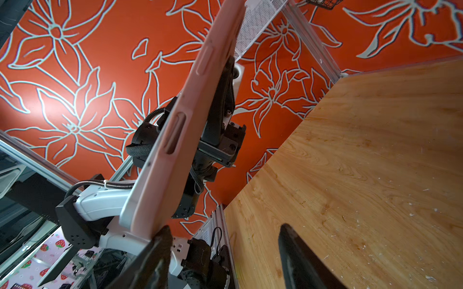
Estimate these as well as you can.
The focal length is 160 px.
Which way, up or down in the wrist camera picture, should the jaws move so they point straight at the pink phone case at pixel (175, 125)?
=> Up.
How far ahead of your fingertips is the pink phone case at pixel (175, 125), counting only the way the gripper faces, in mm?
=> 16 millimetres.
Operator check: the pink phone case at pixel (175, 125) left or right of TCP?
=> Left.
